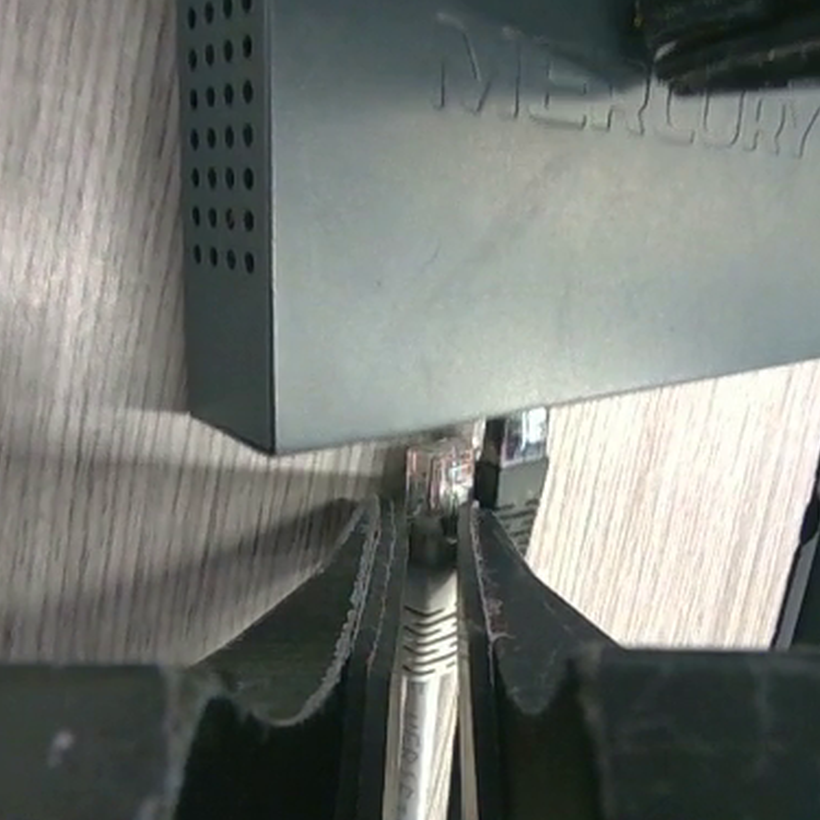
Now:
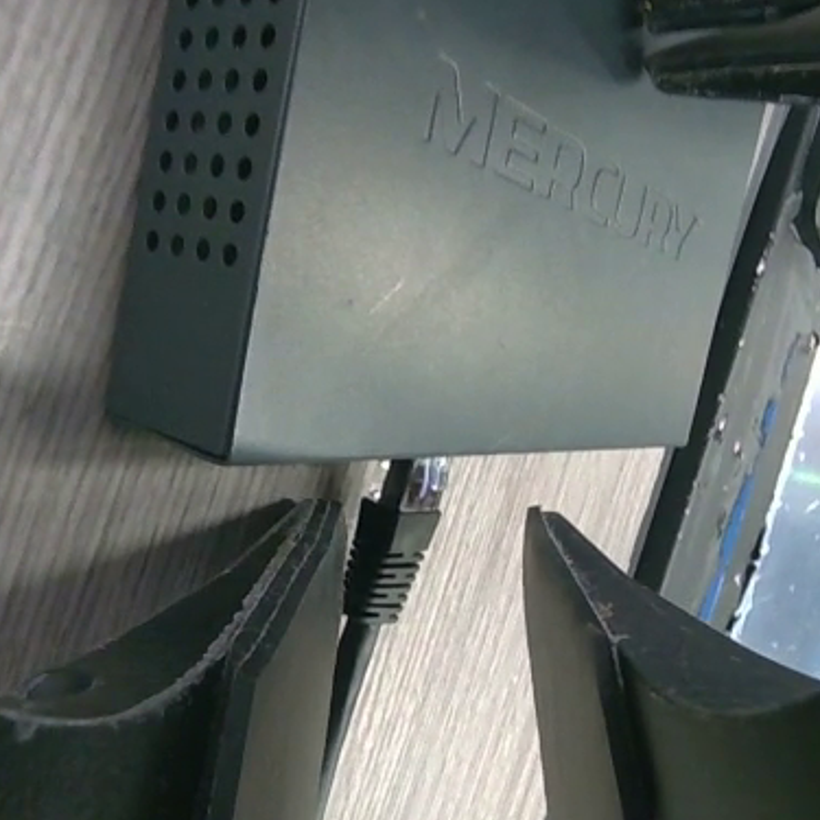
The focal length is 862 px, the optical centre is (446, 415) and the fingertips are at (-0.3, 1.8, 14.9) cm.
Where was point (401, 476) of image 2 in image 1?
[496, 434]
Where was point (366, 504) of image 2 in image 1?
[476, 462]
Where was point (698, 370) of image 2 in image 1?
out of view
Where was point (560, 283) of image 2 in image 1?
[639, 214]
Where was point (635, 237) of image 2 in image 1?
[735, 144]
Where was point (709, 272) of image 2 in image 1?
out of view
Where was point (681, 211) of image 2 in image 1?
[797, 102]
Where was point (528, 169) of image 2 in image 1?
[575, 105]
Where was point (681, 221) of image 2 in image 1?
[799, 114]
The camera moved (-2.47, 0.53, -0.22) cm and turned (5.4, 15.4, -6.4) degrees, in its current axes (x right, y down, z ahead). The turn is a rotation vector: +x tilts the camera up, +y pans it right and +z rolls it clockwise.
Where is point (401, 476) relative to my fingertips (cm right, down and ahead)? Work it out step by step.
Match in image 1: (496, 434)
Lens distortion: small
With the camera's turn undone = (496, 434) rotated by (-5.4, -15.4, 6.4) degrees = (254, 510)
Shift in x = 254 - 401 = -147 px
Pixels from centre = 254 - 446 = -192 px
Depth = (focal length * move right - pixels from centre * move ahead) / shift = (862 * (-2.47) - (-192) * (-0.22)) / (-147) = (-2129.14 - 42.24) / (-147) = -2171.38 / (-147) = 14.8 cm
Right of the camera = (x - centre x) * depth / focal length = (401 - 446) * 14.8 / 862 = -0.8 cm
Down from the camera = (y - centre y) * depth / focal length = (476 - 415) * 14.8 / 862 = 1.0 cm
From the fingertips = (right, down, depth) - fingertips = (-0.8, 1.0, 14.8) - (-0.3, 1.8, 14.9) = (-0.5, -0.8, -0.1) cm
If I closed now, would that point be between the fingertips? maybe
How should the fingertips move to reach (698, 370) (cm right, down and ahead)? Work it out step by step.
Match in image 1: out of view, so can't triangulate
Depth: about 22.2 cm
Right of the camera = (x - centre x) * depth / focal length = (698 - 446) * 22.2 / 862 = 6.5 cm
Down from the camera = (y - centre y) * depth / focal length = (370 - 415) * 22.2 / 862 = -1.2 cm
From the fingertips = (right, down, depth) - fingertips = (6.5, -1.2, 22.2) - (-0.3, 1.8, 14.9) = (6.8, -3.0, 7.3) cm
If I closed now, would that point be between the fingertips? no
